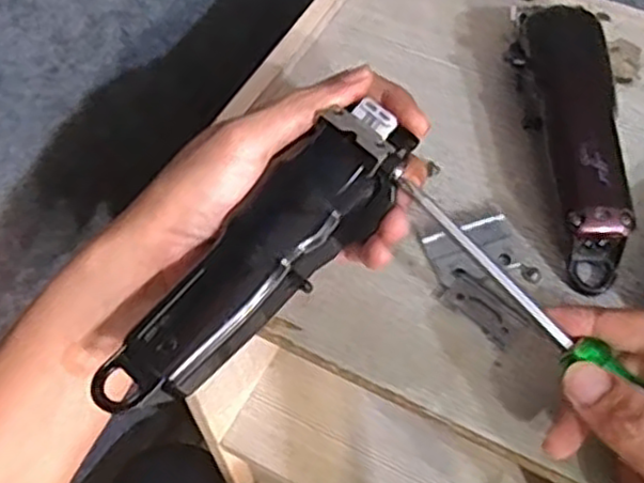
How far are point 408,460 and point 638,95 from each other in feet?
1.066

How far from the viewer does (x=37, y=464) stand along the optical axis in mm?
360

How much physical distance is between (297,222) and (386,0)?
21.2cm

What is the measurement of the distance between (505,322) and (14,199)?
33.6 cm

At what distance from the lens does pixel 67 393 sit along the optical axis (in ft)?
1.182

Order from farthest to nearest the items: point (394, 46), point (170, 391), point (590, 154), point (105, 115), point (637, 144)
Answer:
point (105, 115) > point (394, 46) > point (637, 144) > point (590, 154) > point (170, 391)

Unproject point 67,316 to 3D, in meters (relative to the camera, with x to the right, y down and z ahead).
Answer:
(-0.116, 0.034, 0.356)

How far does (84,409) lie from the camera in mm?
364

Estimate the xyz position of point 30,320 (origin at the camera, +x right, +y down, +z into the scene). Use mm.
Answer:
(-134, 36, 359)

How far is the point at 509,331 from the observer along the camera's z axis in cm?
37.0

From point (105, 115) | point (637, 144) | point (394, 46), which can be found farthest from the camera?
point (105, 115)

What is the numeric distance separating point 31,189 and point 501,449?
360mm

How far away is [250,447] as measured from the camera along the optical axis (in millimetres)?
620

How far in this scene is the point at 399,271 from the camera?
39.2cm

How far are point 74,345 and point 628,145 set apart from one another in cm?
31.0

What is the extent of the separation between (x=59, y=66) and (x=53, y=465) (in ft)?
0.873

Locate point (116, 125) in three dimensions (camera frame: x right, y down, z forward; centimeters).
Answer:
(-15.3, -8.7, 58.1)

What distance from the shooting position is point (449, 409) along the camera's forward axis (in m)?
0.348

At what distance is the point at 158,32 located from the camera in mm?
597

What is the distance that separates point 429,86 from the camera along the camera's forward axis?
17.94 inches

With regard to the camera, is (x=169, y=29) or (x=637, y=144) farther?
(x=169, y=29)

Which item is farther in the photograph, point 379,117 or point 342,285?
point 342,285

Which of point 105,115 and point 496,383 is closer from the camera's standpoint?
point 496,383
